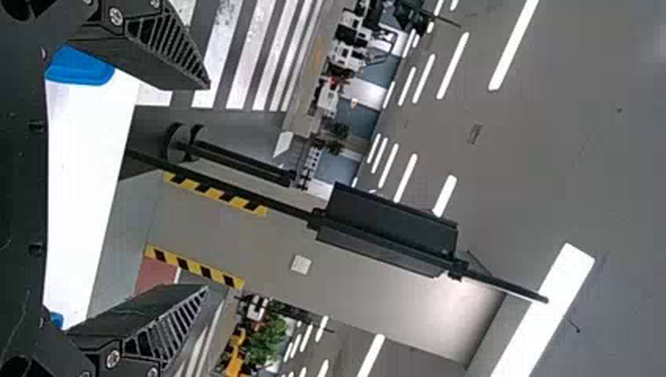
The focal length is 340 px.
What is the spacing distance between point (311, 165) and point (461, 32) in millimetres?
4475

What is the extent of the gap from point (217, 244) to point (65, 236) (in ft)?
6.793

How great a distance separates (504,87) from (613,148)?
188.5cm

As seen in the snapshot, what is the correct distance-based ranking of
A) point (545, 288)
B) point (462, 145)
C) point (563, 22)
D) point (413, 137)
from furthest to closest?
point (413, 137) → point (462, 145) → point (563, 22) → point (545, 288)

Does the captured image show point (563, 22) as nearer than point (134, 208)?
No

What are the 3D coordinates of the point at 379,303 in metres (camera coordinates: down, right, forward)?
(0.864, 0.335, 2.497)

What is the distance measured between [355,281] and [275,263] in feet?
1.962

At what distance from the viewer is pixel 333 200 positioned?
1.714 meters

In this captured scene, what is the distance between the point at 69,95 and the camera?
1.319 ft

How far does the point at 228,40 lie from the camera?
8.428 feet

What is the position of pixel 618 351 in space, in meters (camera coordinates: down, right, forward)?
(0.754, 1.301, 1.544)

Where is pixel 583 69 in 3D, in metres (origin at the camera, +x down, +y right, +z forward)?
(-0.874, 1.864, 2.513)

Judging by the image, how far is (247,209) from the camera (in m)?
2.405

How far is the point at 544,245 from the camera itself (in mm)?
2279

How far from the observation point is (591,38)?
2.548 m

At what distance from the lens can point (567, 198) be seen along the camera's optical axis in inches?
87.39

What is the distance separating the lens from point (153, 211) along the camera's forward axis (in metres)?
2.393

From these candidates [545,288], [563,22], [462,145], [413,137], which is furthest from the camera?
[413,137]

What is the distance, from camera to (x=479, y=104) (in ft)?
13.620

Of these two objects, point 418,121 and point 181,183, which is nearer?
point 181,183

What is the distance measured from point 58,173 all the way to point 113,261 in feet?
6.678

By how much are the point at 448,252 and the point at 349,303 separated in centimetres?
107.7
